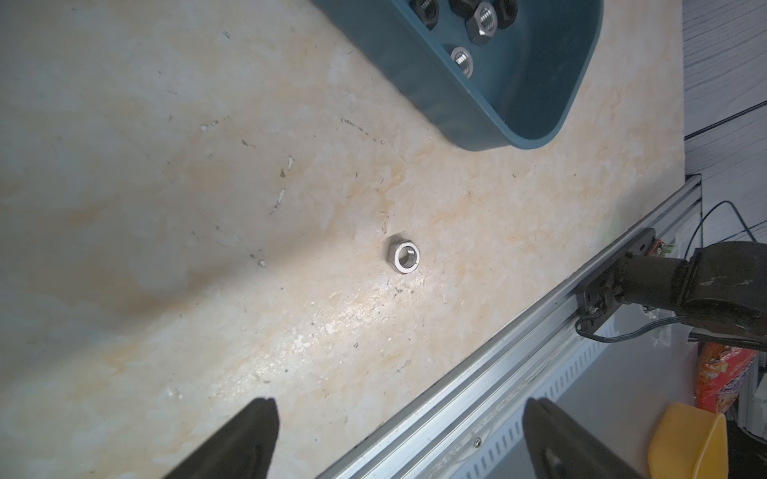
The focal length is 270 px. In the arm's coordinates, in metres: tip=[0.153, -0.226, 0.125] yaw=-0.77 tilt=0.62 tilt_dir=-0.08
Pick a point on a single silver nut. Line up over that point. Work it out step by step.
Single silver nut: at (404, 257)
Spot straight below the gripper: (316, 315)
Gap right in the image ≈ 0.071 m
Gap up in the image ≈ 0.036 m
Image right, in the arm's axes = (cos(yaw), sin(yaw)) = (cos(-0.77), sin(-0.77)) = (0.718, -0.696)
Image up, in the arm's axes = (-sin(yaw), cos(yaw)) = (0.696, 0.718)
Move = gap right · image right + gap up · image up = 0.071 · (0.718, -0.696) + 0.036 · (0.696, 0.718) = (0.076, -0.024) m
Goal = tip + move = (0.153, -0.226) + (0.076, -0.024) = (0.229, -0.250) m
Length of the move = √(0.076² + (-0.024)²) = 0.080 m
Lined up before moving (within 0.02 m)? 0.080 ≥ 0.02, so no
